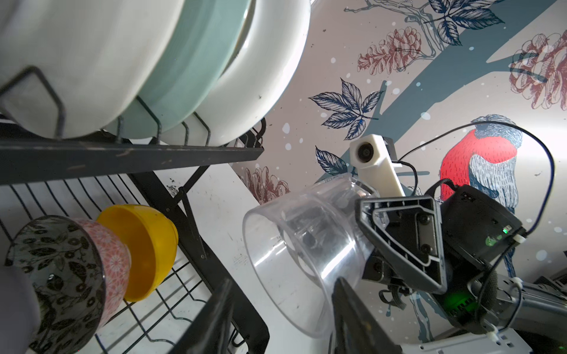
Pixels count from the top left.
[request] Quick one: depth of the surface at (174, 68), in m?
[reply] approximately 0.110 m
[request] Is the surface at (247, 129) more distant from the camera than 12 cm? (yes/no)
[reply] yes
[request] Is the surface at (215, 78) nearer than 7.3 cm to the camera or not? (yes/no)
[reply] no
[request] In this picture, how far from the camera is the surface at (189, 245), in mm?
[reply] approximately 338 mm
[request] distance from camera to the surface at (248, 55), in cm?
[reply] approximately 14.9 cm
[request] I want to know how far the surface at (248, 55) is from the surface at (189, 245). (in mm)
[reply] approximately 303 mm
